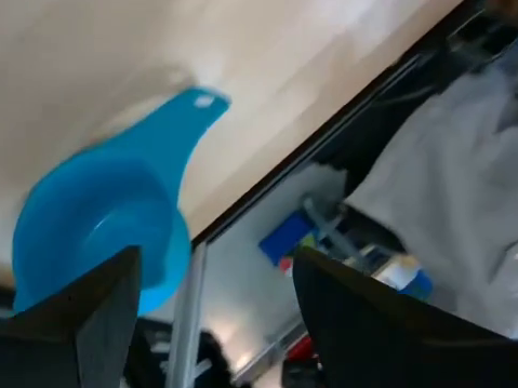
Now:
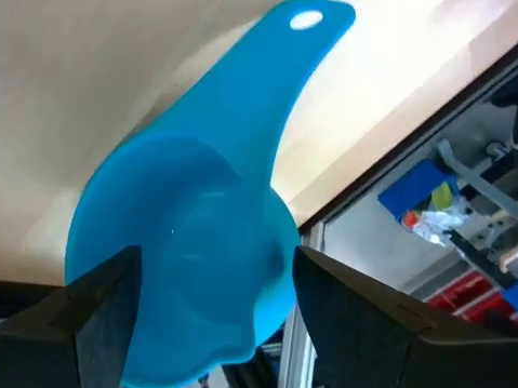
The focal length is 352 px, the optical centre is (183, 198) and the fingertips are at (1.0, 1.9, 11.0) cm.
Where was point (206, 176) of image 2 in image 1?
[133, 188]
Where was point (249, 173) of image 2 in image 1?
[168, 186]
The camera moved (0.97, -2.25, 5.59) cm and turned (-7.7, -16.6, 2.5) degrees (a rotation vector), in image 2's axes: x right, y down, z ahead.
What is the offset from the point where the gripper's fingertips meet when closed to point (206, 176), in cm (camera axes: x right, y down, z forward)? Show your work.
Same point in image 1: (133, 188)
Lens distortion: small
Corrected for the turn = (133, 188) rotated by (7.7, 16.6, -2.5) degrees = (234, 140)
Parallax in y = 140 - 176 = -36 px
Pixels from centre = 140 - 198 = -58 px
Depth = (focal length * move down - pixels from centre * move ahead) / parallax = (352 * (-2.25) - (-58) * 5.59) / (-36) = (-792 - (-324.22)) / (-36) = -467.78 / (-36) = 13.0 cm
Right of the camera = (x - centre x) * depth / focal length = (206 - 183) * 13.0 / 352 = 0.8 cm
Down from the camera = (y - centre y) * depth / focal length = (176 - 198) * 13.0 / 352 = -0.8 cm
From the fingertips = (right, down, depth) - fingertips = (0.8, -0.8, 13.0) - (1.0, 1.9, 11.0) = (-0.2, -2.7, 2.0) cm
Between the fingers? no
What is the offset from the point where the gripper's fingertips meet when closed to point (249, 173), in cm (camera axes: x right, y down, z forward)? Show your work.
Same point in image 1: (168, 186)
Lens distortion: small
Corrected for the turn = (168, 186) rotated by (7.7, 16.6, -2.5) degrees = (271, 135)
Parallax in y = 135 - 173 = -38 px
Pixels from centre = 135 - 198 = -63 px
Depth = (focal length * move down - pixels from centre * move ahead) / parallax = (352 * (-2.25) - (-63) * 5.59) / (-38) = (-792 - (-352.17)) / (-38) = -439.83 / (-38) = 11.6 cm
Right of the camera = (x - centre x) * depth / focal length = (249 - 183) * 11.6 / 352 = 2.2 cm
Down from the camera = (y - centre y) * depth / focal length = (173 - 198) * 11.6 / 352 = -0.8 cm
From the fingertips = (right, down, depth) - fingertips = (2.2, -0.8, 11.6) - (1.0, 1.9, 11.0) = (1.2, -2.7, 0.6) cm
Between the fingers? no
